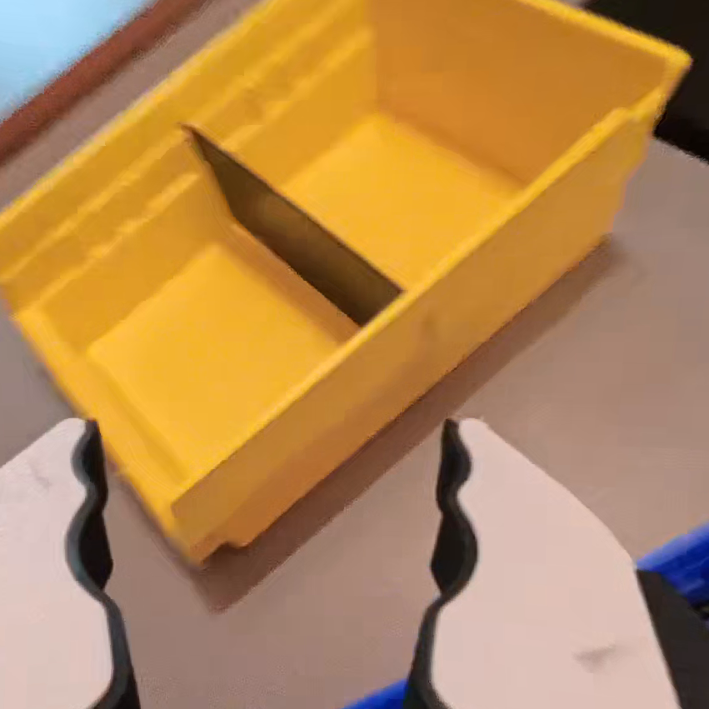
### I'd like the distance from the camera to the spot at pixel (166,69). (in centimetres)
The camera is 58.5 centimetres from the spot at pixel (166,69).

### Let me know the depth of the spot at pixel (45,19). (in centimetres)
Estimated at 62.2 centimetres.

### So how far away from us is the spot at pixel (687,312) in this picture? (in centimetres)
It's about 37.2 centimetres away.

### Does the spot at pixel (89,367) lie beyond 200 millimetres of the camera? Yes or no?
yes

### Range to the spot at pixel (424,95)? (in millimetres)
460 millimetres.

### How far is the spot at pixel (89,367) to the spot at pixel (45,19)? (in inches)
roughly 14.9 inches

